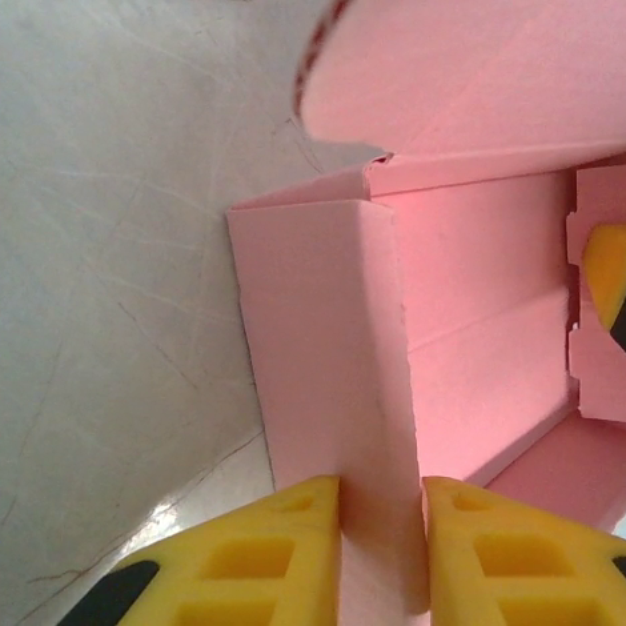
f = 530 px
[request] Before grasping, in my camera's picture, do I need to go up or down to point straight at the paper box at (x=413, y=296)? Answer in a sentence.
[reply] Go up to aim at the paper box.
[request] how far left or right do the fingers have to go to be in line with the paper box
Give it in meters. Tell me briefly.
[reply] 0.009 m to the right, approximately.
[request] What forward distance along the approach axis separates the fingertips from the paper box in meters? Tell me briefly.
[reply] Estimated 0.060 m.
